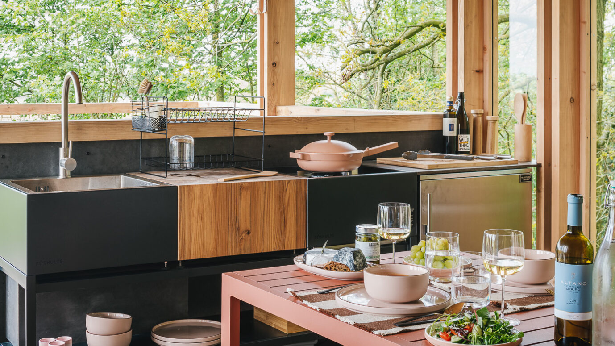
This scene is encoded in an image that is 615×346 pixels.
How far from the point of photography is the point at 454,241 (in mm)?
1524

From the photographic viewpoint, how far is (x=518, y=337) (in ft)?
4.02

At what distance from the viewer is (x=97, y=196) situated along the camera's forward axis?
227 cm

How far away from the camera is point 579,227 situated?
1.15 meters

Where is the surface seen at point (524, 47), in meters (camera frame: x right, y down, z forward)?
(1.17, -0.68, 3.71)

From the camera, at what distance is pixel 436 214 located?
309 cm

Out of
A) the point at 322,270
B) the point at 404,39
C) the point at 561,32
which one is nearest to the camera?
the point at 322,270

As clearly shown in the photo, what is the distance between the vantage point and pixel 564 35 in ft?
11.3

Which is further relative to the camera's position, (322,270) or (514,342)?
(322,270)

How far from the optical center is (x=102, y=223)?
2.29m

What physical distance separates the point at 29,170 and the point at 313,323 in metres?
1.60

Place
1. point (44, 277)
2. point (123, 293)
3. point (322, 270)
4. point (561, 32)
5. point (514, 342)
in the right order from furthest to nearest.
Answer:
point (561, 32) > point (123, 293) > point (44, 277) > point (322, 270) > point (514, 342)

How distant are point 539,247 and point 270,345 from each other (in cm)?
166

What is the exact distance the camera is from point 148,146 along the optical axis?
2.87 meters

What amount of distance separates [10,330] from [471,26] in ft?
9.16

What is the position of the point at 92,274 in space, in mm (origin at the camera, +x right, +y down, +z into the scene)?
(-748, 353, 2353)

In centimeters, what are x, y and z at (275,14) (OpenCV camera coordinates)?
(-17, -87, 372)

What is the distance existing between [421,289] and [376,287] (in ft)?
0.32

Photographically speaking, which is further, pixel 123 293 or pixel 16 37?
pixel 16 37

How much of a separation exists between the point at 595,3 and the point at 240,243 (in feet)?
7.25

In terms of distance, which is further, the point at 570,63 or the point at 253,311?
the point at 570,63

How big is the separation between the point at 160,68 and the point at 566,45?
610 cm

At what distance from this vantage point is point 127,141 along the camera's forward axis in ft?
9.25
